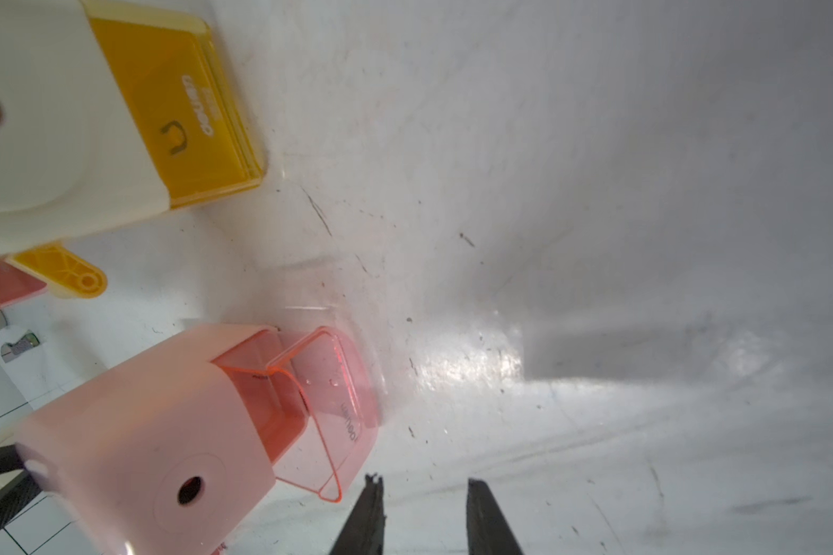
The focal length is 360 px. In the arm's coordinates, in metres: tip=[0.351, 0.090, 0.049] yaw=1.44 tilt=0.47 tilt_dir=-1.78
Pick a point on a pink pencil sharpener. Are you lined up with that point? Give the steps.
Pink pencil sharpener: at (167, 444)
Where the gripper would land: (474, 415)
Error right in the picture ≈ -0.079 m
Error up in the picture ≈ 0.002 m
Picture right, in the arm's axes = (cos(yaw), sin(yaw)) = (cos(1.44), sin(1.44)) = (0.130, 0.991)
Picture up, in the arm's axes = (-sin(yaw), cos(yaw)) = (-0.991, 0.130)
Move = error right × picture right + error up × picture up = -0.079 × (0.130, 0.991) + 0.002 × (-0.991, 0.130) = (-0.012, -0.078) m
Goal = tip + move = (0.351, 0.090) + (-0.012, -0.078) = (0.339, 0.012) m
Distance to move = √((-0.012)² + (-0.078)²) = 0.079 m
Lined up (within 0.02 m)? 0.079 ≥ 0.02, so no
